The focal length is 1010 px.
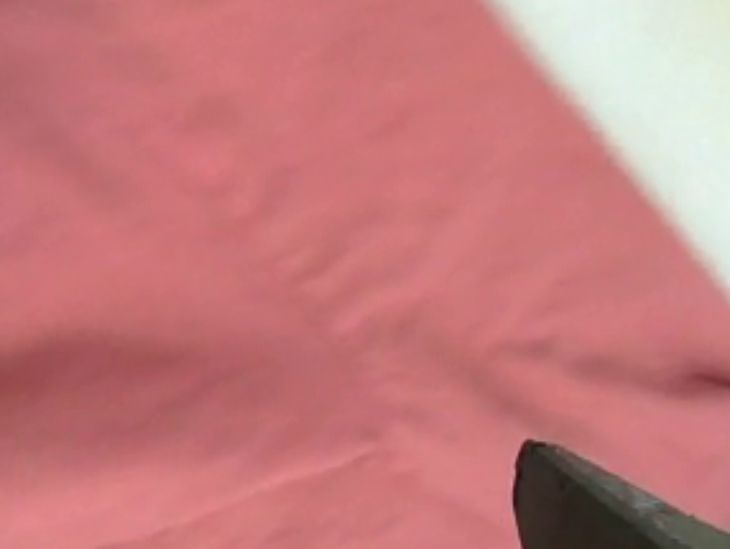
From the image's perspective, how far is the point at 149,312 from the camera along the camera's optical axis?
279mm

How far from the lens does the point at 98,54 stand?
0.793 feet

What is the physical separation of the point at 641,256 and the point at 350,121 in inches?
5.43

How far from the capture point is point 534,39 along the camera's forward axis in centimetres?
32.1

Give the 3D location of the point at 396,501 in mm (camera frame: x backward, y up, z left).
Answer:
(-360, -82, -10)

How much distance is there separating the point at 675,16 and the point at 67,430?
0.771 ft

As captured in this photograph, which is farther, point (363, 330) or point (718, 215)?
point (718, 215)

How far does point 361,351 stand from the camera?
0.322 m

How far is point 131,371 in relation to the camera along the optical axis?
11.20 inches

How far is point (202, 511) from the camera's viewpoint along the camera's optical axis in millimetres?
317

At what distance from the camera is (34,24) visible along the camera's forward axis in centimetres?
23.1

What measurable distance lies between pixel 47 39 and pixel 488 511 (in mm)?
241

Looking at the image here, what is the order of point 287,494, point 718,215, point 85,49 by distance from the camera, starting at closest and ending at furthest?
point 85,49 < point 287,494 < point 718,215

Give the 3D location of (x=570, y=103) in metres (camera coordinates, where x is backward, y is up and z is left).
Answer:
(-0.334, 0.053, -0.063)

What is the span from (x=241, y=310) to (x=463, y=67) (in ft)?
0.314

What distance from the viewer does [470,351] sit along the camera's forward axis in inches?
13.63

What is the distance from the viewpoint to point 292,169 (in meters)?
0.283

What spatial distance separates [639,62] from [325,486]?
17.4 centimetres

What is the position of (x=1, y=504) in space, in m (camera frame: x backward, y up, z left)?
(-0.274, -0.066, 0.105)

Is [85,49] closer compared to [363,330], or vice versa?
[85,49]

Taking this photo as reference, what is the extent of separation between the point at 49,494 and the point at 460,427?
5.74 inches

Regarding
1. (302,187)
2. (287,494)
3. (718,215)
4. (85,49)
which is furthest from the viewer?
(718,215)

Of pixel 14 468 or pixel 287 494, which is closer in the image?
pixel 14 468
